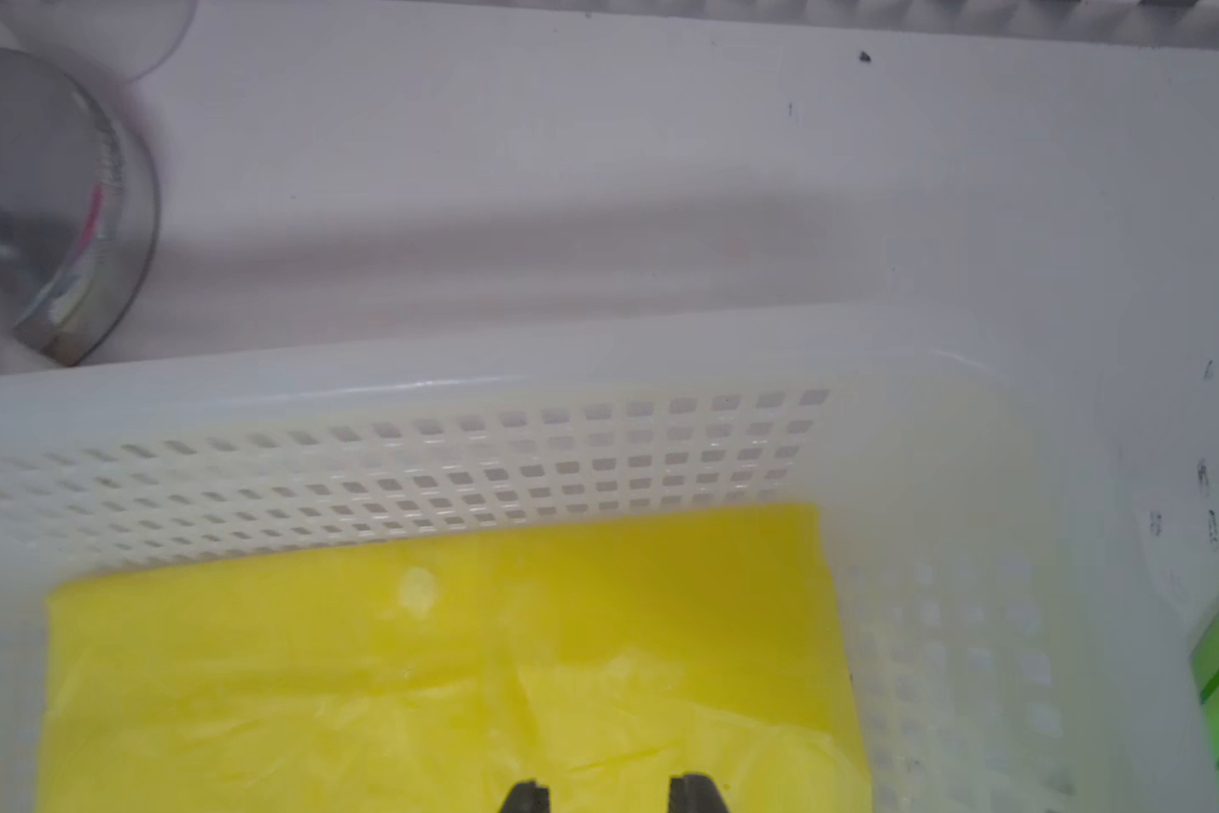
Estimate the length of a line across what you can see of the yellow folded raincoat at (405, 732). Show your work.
Actual size: about 28.6 cm
Opposite edges: (43, 732), (860, 732)
Size in pixels = 860 - 43 = 817 px
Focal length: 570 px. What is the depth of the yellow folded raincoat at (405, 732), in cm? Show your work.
Depth = focal length * actual size / size in pixels = 570 * 28.6 / 817 = 20.0 cm
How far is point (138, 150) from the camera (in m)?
0.26
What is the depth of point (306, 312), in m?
0.25
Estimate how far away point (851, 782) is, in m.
0.20
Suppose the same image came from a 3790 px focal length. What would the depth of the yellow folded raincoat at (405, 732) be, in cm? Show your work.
Depth = focal length * actual size / size in pixels = 3790 * 28.6 / 817 = 132.7 cm
